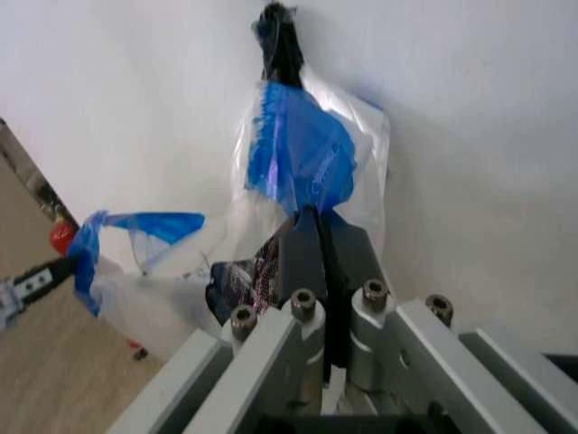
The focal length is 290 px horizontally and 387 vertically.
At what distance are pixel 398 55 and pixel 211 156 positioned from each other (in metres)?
0.35

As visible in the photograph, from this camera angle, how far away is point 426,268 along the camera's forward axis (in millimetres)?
518

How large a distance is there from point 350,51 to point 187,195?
41.3 cm

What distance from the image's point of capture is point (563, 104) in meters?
0.34

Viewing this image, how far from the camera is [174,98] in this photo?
524 millimetres

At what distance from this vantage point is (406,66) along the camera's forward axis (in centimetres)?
37.8

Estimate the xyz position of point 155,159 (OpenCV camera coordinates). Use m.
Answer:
(-0.276, -0.098, 0.618)

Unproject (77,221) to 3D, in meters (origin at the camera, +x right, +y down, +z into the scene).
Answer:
(-0.626, 0.000, 0.869)

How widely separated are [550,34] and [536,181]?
0.472ft

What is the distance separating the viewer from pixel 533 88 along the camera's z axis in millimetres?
344

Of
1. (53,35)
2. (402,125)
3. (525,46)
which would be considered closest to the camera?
(525,46)

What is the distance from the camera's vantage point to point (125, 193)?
0.71m

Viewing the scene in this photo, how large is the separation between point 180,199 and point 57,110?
1.029 feet

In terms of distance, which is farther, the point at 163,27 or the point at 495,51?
the point at 163,27

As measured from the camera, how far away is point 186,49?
1.542ft

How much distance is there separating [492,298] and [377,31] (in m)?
0.40

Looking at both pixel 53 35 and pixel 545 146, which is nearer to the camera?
pixel 545 146

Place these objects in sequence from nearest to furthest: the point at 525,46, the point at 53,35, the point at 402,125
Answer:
the point at 525,46, the point at 402,125, the point at 53,35

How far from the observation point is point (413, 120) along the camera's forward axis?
40.7 centimetres

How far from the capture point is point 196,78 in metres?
0.49

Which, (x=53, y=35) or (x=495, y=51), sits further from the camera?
(x=53, y=35)

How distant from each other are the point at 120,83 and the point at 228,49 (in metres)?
0.25

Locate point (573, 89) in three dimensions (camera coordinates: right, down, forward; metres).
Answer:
(0.332, -0.113, 0.332)
